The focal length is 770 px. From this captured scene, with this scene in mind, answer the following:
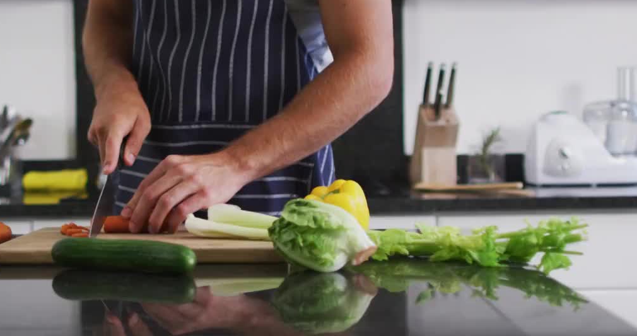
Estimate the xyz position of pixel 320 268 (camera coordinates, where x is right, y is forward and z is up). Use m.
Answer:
(0.00, 0.81, -0.11)

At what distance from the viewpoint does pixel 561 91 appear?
267 centimetres

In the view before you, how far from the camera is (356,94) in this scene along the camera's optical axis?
1.12 m

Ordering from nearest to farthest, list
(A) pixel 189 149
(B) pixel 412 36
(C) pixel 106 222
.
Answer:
(C) pixel 106 222 < (A) pixel 189 149 < (B) pixel 412 36

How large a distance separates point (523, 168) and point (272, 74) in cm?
159

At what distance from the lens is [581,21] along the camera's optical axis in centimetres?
266

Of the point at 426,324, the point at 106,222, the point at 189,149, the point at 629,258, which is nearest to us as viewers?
the point at 426,324

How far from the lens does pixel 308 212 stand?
0.80 m

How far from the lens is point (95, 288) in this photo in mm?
755

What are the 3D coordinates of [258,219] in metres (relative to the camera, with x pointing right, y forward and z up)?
(-0.08, 0.97, -0.07)

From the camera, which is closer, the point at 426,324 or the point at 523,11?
the point at 426,324

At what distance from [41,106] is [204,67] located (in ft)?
4.94

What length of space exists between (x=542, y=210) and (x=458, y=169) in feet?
2.04

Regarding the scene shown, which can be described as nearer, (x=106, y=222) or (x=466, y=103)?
(x=106, y=222)

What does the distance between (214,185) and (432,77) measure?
1755mm

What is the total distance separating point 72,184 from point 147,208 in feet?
4.76

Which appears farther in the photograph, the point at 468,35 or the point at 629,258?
the point at 468,35

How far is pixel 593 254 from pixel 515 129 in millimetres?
703

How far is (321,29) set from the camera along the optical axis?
1351 mm

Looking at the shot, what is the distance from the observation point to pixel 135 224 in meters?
1.02

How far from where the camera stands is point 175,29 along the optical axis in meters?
1.31

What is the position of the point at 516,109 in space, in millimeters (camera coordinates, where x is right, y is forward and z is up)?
(677, 2666, 201)

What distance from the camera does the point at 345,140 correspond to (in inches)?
104
